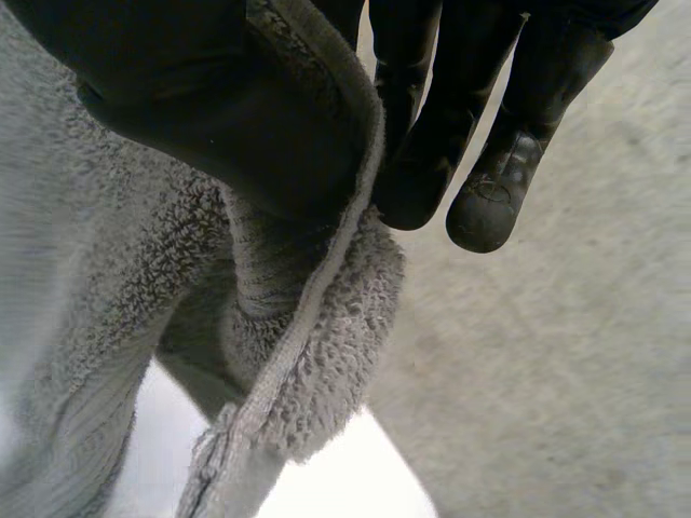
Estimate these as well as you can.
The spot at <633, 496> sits 24.4 in from the camera.
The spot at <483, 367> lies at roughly 26.7 in from the camera.
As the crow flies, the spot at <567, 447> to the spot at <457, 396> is 6.9 in.
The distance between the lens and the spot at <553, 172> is 24.2 in.
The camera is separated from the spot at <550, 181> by 24.3 in.
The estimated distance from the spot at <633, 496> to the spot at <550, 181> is 18.9 in.
